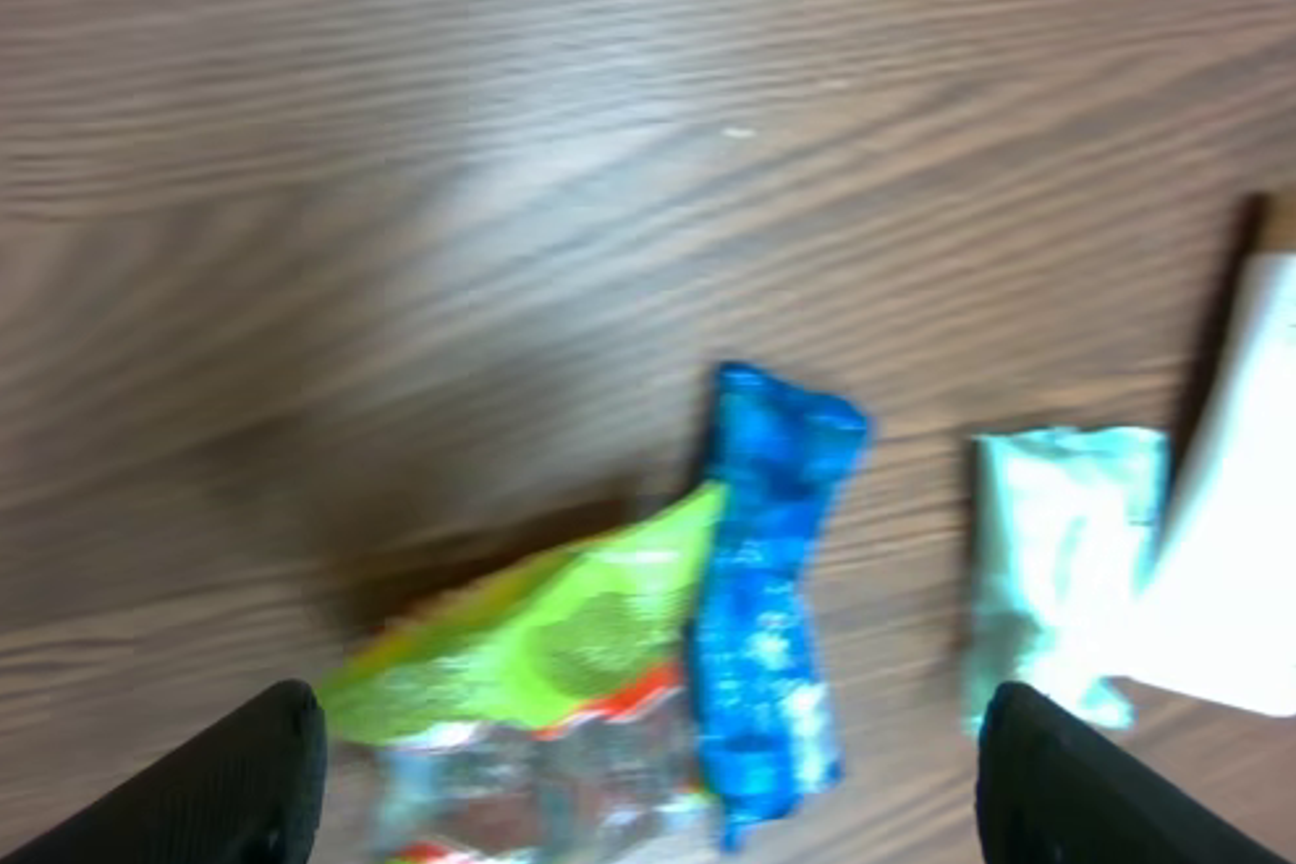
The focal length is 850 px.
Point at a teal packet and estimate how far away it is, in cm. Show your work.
Pixel: (1069, 496)
Edges: (975, 575), (1142, 585)
Apparent span = √((1142 − 975)² + (585 − 575)²) = 167 px
True span ≈ 6.2 cm
Distance = focal length × true span / apparent span = 850 × 6.2 / 167 = 31.6 cm
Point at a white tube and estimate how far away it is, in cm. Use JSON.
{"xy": [1226, 608], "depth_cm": 34.4}
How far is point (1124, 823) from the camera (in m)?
0.066
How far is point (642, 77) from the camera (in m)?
0.283
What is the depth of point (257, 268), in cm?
27.1
